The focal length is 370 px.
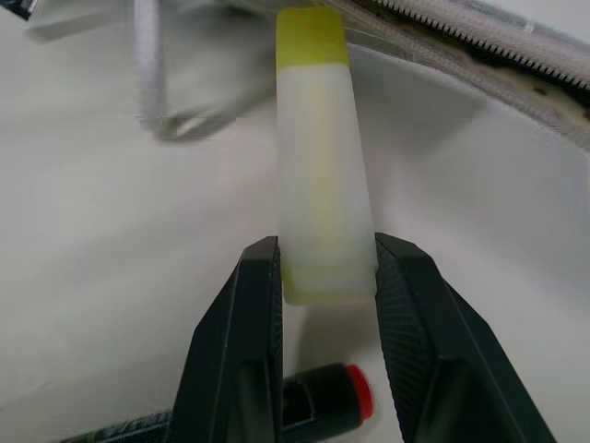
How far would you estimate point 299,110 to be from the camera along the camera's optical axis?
9.9 cm

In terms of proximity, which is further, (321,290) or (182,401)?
(321,290)

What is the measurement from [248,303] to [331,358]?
6.0cm

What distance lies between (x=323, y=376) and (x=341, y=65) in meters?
0.091

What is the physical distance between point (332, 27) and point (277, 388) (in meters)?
0.099

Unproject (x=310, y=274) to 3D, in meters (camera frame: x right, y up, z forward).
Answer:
(0.005, -0.012, 0.083)

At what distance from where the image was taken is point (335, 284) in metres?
0.082

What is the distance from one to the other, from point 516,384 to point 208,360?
0.164ft

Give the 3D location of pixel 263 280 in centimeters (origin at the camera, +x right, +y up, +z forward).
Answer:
(-0.5, -1.1, 7.0)

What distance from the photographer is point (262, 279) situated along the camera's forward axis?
71mm

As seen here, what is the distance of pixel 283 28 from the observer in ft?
0.358

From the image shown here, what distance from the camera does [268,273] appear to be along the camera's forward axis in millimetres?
72

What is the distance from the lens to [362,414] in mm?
107

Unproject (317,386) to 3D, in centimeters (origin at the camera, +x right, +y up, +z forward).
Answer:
(0.8, -4.8, 10.5)

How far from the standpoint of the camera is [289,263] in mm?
85

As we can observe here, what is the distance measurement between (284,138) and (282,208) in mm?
20

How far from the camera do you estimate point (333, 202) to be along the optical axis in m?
0.088

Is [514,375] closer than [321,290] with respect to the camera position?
Yes

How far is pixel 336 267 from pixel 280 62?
62 millimetres

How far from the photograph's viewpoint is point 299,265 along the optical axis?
8.4 centimetres
